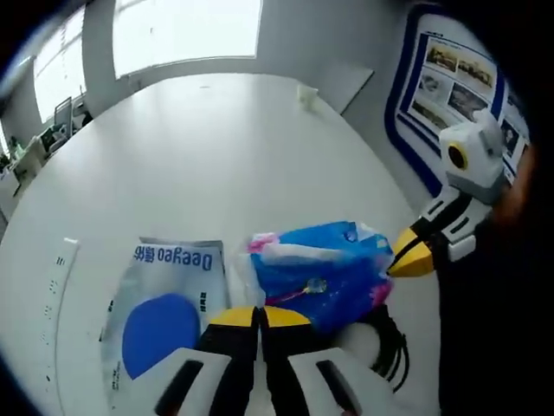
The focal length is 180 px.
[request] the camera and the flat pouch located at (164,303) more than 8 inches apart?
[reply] no
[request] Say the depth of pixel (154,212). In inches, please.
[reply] around 8.6 inches
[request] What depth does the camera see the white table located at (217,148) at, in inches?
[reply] around 12.3 inches
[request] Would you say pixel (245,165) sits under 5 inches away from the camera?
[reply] no
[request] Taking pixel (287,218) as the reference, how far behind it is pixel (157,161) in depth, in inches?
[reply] around 2.3 inches
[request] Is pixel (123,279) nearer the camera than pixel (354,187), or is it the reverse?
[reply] pixel (123,279)
